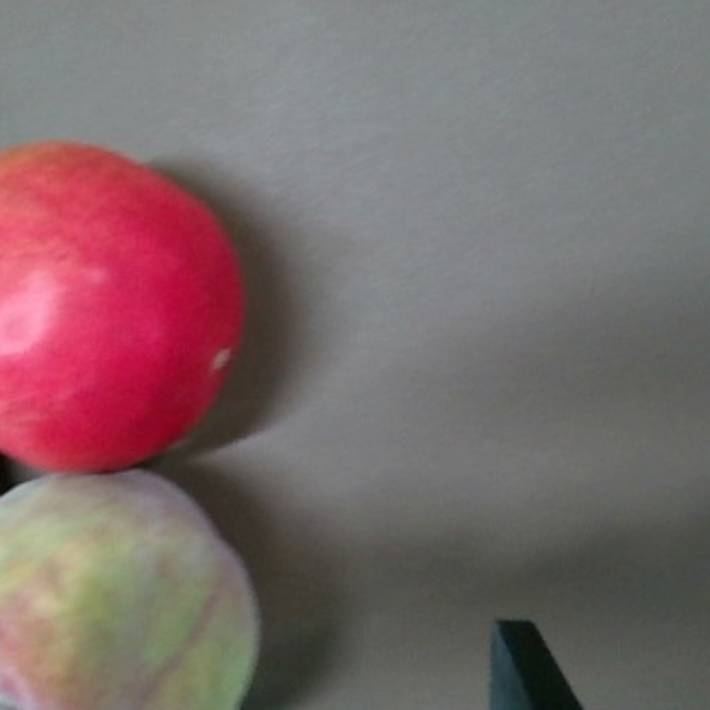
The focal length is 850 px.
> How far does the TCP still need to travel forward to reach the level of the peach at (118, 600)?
About 19 mm, forward only.
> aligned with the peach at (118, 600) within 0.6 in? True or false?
false
